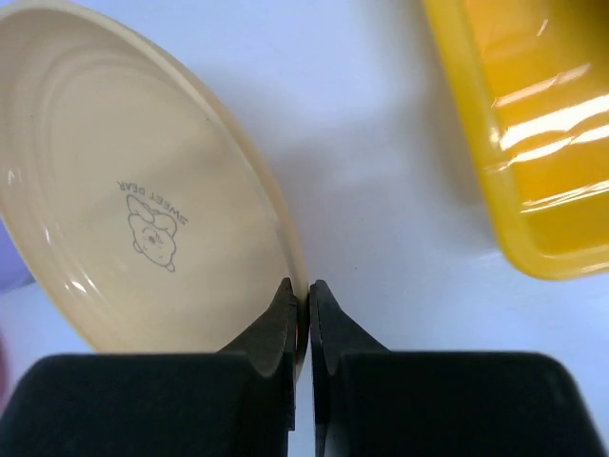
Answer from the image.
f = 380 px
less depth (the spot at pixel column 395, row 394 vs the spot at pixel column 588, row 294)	the spot at pixel column 395, row 394
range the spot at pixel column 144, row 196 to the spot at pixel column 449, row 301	0.161m
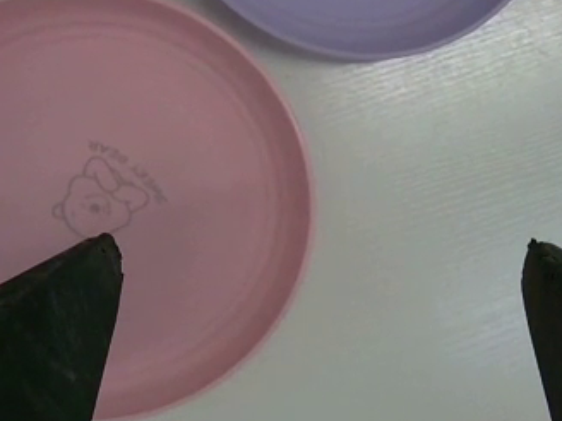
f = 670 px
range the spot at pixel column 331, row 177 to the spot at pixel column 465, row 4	0.109m
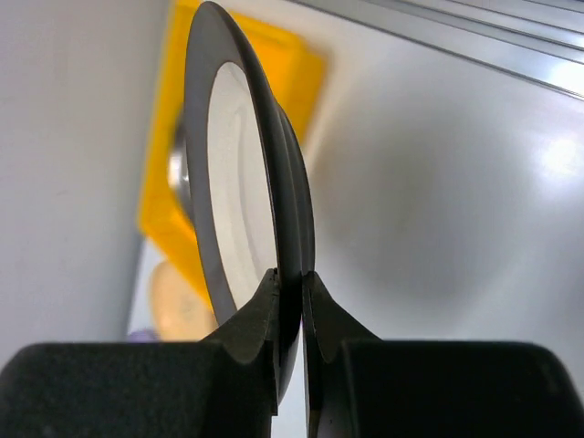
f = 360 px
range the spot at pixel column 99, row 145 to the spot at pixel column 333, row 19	0.498m
